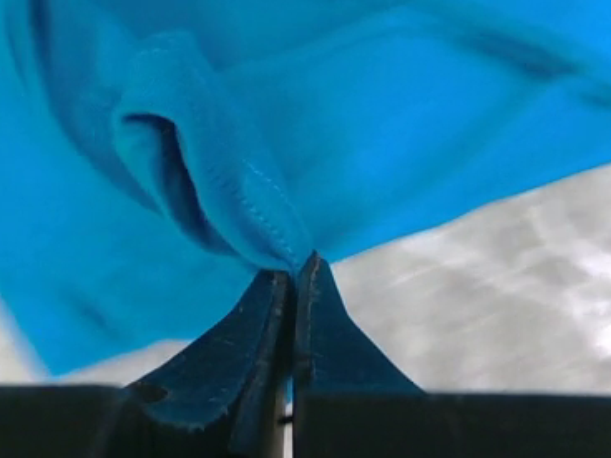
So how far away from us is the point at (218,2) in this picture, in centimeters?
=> 20.5 cm
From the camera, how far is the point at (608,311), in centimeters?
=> 25.4 cm
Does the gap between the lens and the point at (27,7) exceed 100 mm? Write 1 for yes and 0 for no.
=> 1
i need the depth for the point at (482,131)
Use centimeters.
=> 22.2 cm
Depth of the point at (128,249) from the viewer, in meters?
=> 0.216 m
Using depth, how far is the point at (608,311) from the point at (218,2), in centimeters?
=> 18.6 cm
